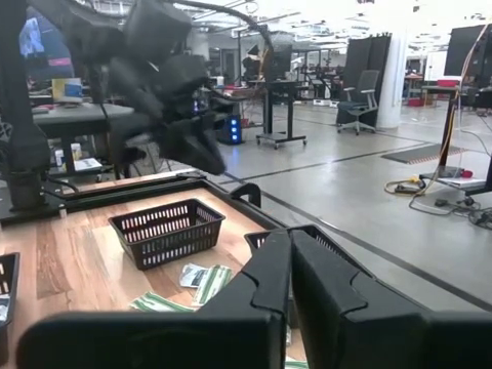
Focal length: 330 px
**Question:** Teleop here, how wide is the black slotted plastic tray @ <153, 224> so I can set the jaws?
**Answer:** From the image, the width of the black slotted plastic tray @ <153, 224> is estimated at 15.4 cm.

**Question:** At what distance from the camera does the black slotted plastic tray @ <153, 224> appear?
**Answer:** The range from the camera to the black slotted plastic tray @ <153, 224> is 58.2 cm.

